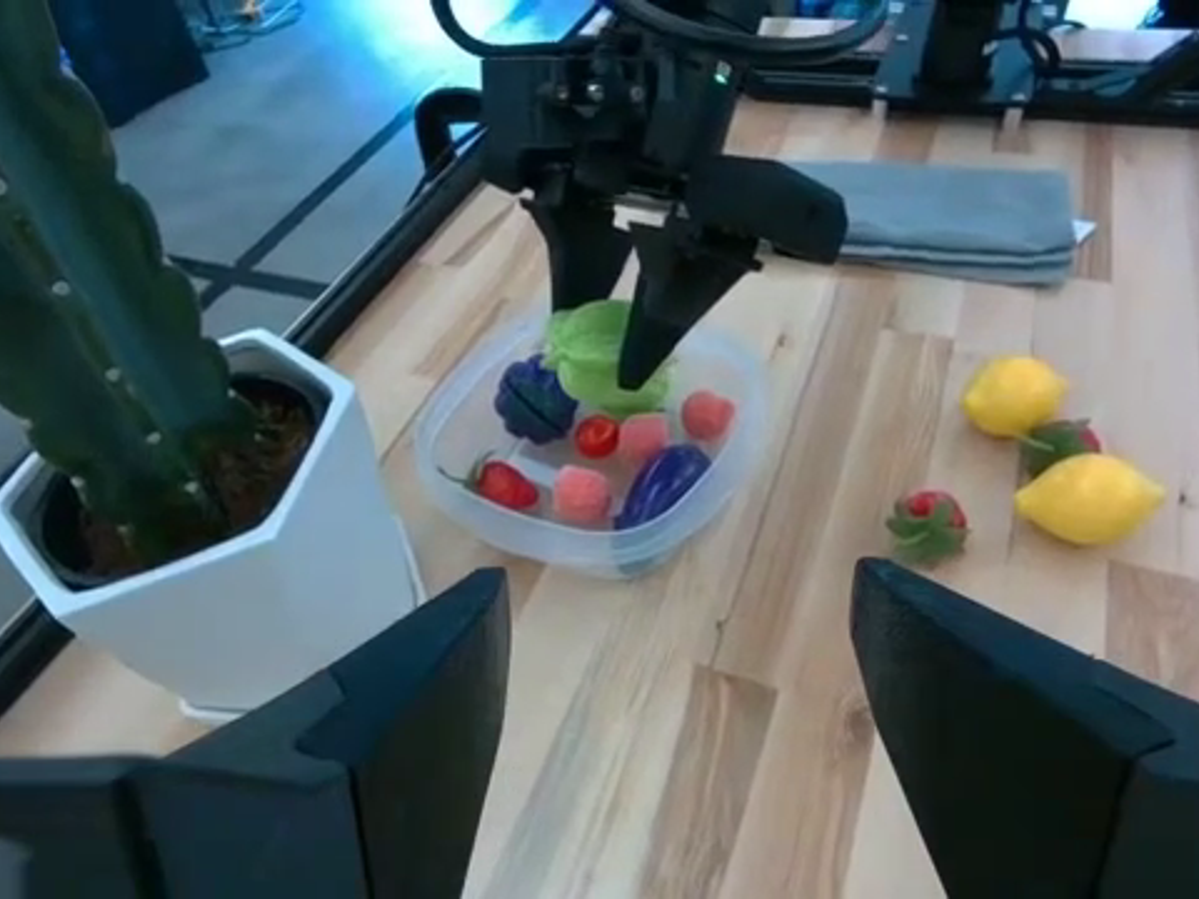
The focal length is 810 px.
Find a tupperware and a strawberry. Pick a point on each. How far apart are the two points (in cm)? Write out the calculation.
Tupperware: at (463, 435), depth ≈ 46.6 cm
Strawberry: at (930, 533), depth ≈ 38.3 cm
Offset across the image ≈ 24.1 cm
Depth offset = 46.6 - 38.3 = 8.3 cm
Straight-line distance = √(offset across the image² + depth offset²) = √(24.1² + 8.3²) = 25.5 cm
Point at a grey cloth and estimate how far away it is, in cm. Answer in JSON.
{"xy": [947, 221], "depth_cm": 56.8}
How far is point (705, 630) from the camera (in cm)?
39.0
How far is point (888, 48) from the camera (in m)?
0.748
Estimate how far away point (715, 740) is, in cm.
35.4
